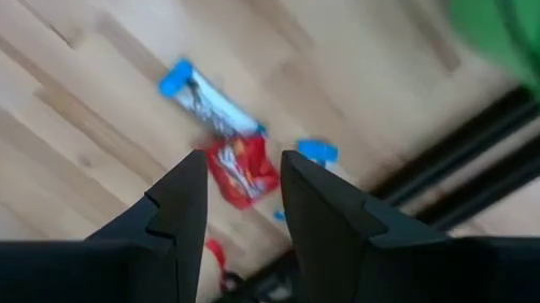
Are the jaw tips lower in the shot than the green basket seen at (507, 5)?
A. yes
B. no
A
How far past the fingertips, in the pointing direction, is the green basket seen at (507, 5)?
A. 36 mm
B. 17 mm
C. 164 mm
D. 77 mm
D
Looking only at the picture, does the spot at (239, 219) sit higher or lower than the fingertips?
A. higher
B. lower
B
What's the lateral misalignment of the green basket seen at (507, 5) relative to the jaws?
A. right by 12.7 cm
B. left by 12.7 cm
A
